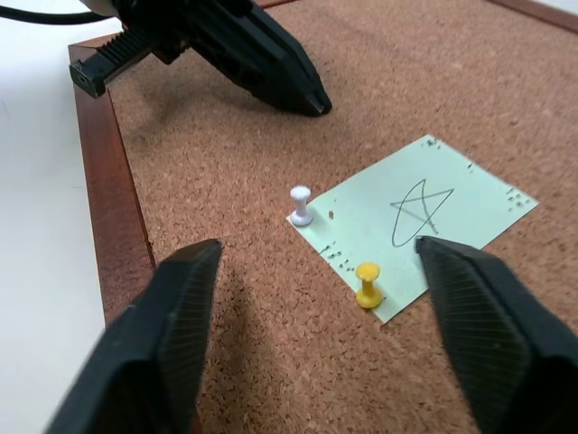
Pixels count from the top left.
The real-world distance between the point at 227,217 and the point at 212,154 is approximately 3.8 centimetres.
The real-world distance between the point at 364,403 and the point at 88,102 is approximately 19.9 centimetres.
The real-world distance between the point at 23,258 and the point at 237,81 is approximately 12.1 centimetres.
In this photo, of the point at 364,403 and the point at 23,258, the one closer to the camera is the point at 364,403.
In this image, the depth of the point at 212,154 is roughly 15.4 centimetres.
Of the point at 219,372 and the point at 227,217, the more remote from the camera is the point at 227,217.
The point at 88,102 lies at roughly 19.3 centimetres from the camera.
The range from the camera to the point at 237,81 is 16.4 centimetres.
